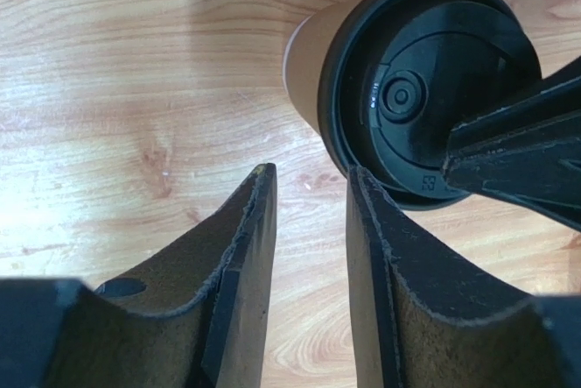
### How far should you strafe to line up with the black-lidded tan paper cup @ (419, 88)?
37mm right.

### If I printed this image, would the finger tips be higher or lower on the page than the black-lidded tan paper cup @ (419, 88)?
Lower.

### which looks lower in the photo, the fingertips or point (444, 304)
Point (444, 304).

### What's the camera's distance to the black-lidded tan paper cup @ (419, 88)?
197mm.

